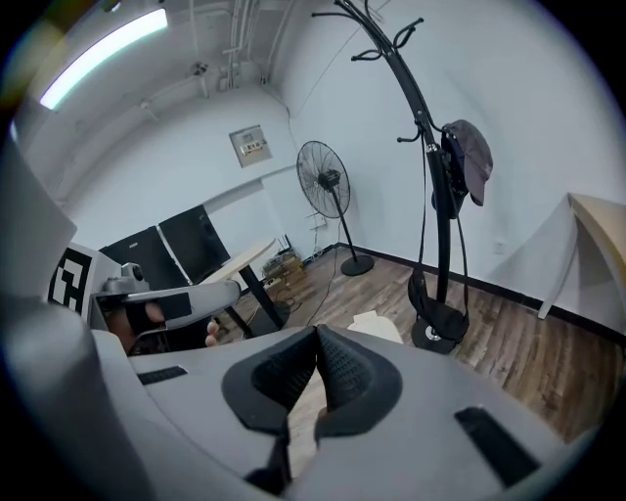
The surface at (236, 201) — depth? A rough figure will do. About 2.1 m.
Depth reading at the surface at (312, 217)? A rough figure will do. It's 2.6 m away.
the depth at the surface at (327, 254)? A rough figure will do. Estimated at 2.7 m.
